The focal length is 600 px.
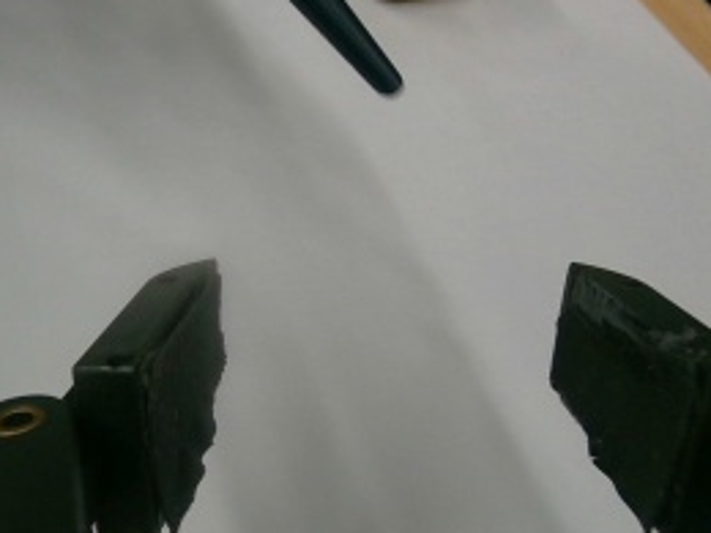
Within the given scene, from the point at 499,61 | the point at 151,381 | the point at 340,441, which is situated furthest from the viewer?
the point at 499,61

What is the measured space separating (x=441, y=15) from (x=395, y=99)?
0.084m

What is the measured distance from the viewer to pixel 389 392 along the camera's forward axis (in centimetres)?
23.4

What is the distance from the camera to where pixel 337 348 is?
0.783ft

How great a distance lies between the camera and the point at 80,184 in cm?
25.2

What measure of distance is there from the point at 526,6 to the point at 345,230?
0.222 m

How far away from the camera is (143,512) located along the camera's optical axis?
71mm

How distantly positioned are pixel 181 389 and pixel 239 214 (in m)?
0.189

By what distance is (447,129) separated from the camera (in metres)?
0.314

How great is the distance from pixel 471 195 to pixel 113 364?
0.246m

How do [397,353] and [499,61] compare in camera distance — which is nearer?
[397,353]

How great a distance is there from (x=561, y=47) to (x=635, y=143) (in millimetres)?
79

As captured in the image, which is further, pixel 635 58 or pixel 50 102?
pixel 635 58

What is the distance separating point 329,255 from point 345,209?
2.7cm

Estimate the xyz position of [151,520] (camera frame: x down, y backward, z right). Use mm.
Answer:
(31, -71, -25)

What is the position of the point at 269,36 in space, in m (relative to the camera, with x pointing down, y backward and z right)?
(-0.125, -0.323, -0.047)

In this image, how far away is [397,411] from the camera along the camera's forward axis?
23.1cm

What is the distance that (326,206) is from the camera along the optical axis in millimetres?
273

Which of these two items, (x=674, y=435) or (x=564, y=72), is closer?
(x=674, y=435)

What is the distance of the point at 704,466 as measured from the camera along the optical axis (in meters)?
0.071

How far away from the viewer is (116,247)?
240mm

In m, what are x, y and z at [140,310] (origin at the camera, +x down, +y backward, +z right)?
(0.006, -0.082, -0.030)

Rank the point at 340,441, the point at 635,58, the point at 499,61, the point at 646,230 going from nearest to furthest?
1. the point at 340,441
2. the point at 646,230
3. the point at 499,61
4. the point at 635,58
